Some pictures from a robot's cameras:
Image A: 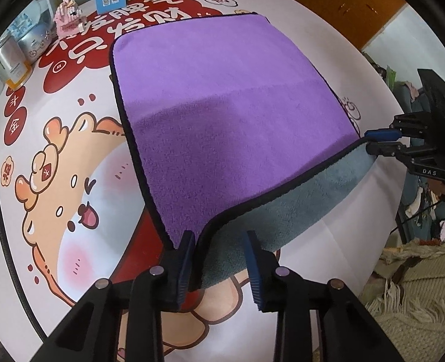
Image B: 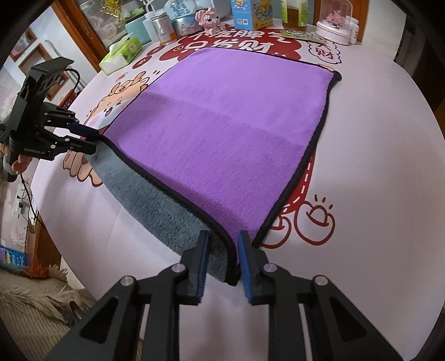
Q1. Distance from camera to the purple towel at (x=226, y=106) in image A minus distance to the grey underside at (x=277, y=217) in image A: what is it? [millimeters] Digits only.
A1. 36

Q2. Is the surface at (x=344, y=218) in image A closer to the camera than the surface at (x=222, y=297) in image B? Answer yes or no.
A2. No.

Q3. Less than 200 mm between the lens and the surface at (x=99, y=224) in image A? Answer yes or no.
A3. Yes.

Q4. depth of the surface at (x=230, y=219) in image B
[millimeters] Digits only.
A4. 150

